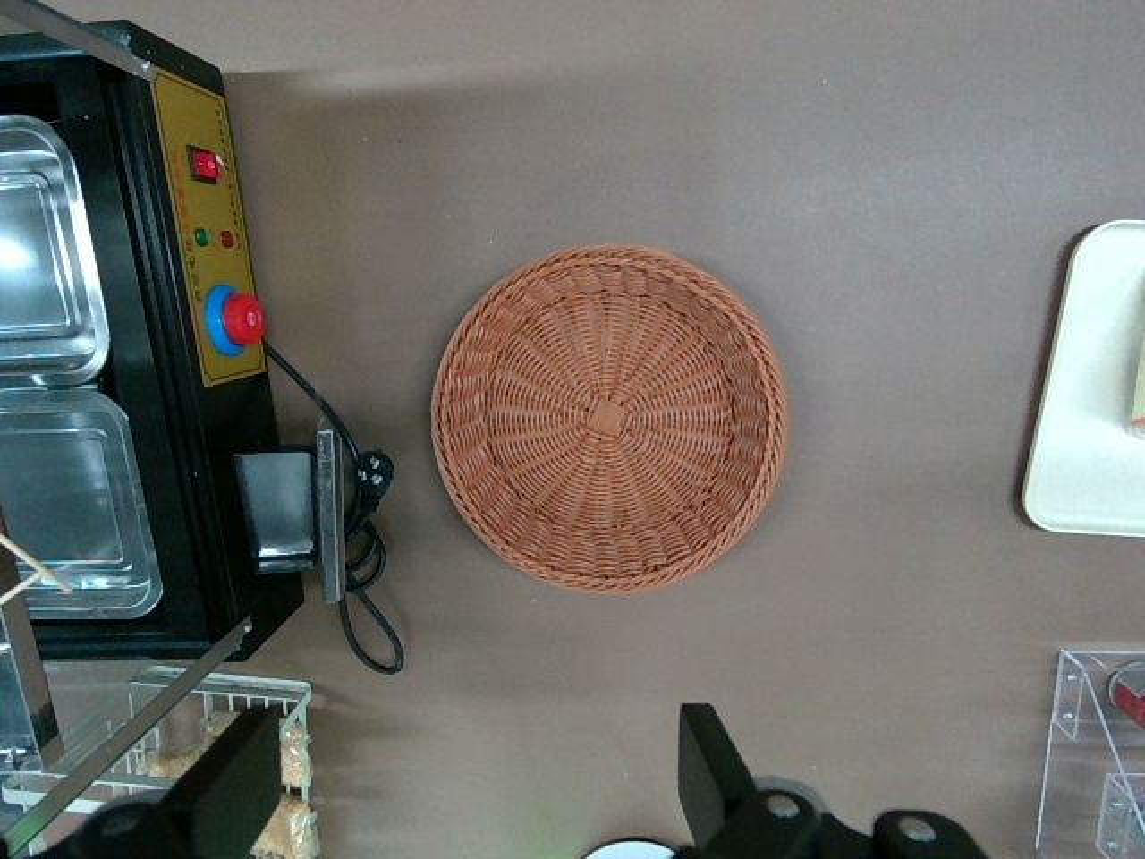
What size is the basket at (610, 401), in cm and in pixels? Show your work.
Actual span ~ 28.8 cm
Opposite edges: (433, 418), (784, 418)
Apparent span = 784 - 433 = 351 px
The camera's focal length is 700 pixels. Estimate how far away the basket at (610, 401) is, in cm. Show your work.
Depth = focal length * actual span / apparent span = 700 * 28.8 / 351 = 57.4 cm
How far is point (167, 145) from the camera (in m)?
0.49
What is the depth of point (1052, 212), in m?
0.56
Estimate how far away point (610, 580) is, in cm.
60.2
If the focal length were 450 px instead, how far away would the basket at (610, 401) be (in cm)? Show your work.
Depth = focal length * actual span / apparent span = 450 * 28.8 / 351 = 36.9 cm
